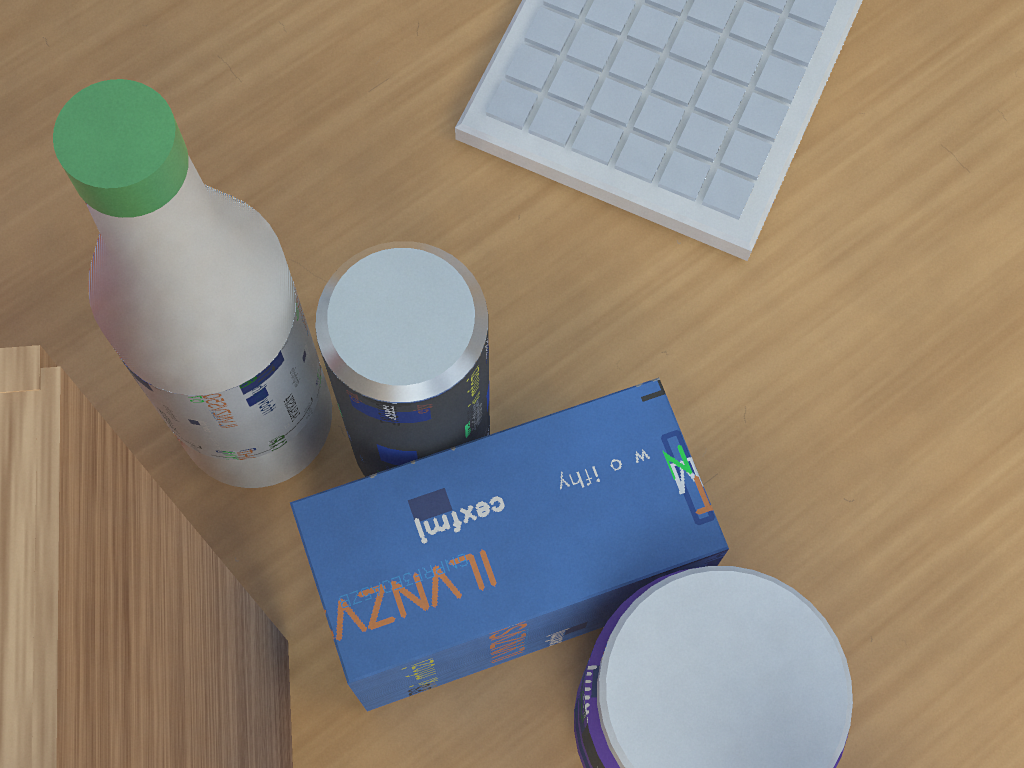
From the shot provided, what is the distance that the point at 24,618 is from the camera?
0.26 m

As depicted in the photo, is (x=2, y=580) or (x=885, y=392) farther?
(x=885, y=392)

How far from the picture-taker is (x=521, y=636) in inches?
20.41

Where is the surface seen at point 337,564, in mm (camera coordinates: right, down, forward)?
(-57, 59, 495)

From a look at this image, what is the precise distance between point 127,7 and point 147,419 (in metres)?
0.18

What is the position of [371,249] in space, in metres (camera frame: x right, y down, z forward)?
(-0.044, -0.042, 0.473)

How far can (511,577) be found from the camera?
494 millimetres

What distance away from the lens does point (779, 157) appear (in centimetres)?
61.5

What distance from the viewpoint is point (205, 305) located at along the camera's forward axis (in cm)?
43.4

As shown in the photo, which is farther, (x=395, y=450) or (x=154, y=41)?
(x=154, y=41)

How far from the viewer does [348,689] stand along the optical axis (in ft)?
1.84

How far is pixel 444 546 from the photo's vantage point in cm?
49.7

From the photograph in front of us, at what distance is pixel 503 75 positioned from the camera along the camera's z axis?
62.6 cm

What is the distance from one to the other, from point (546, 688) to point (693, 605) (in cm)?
10.8

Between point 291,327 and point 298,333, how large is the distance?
13mm

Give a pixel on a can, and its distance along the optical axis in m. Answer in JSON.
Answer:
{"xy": [406, 352], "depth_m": 0.460}

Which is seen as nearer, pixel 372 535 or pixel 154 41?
pixel 372 535
